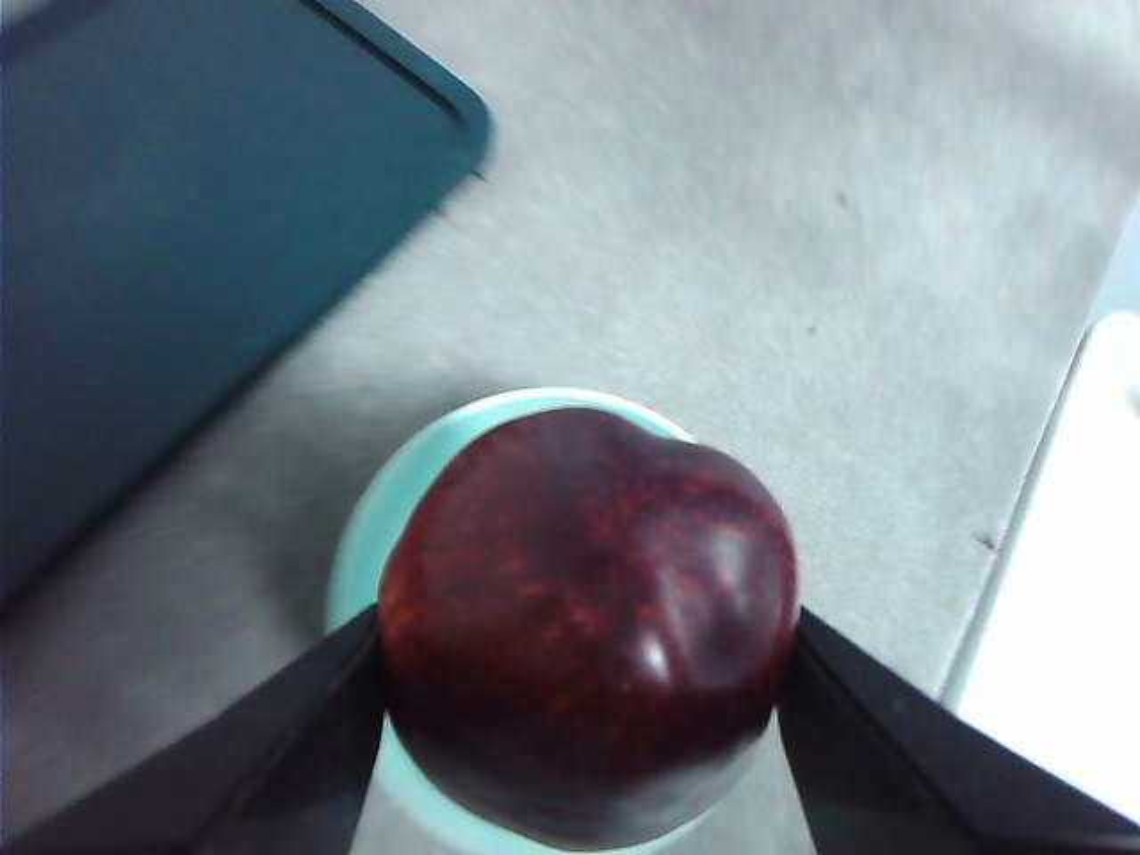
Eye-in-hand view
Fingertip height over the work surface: 14 centimetres.
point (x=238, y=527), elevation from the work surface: 0 centimetres.
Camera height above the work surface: 27 centimetres.
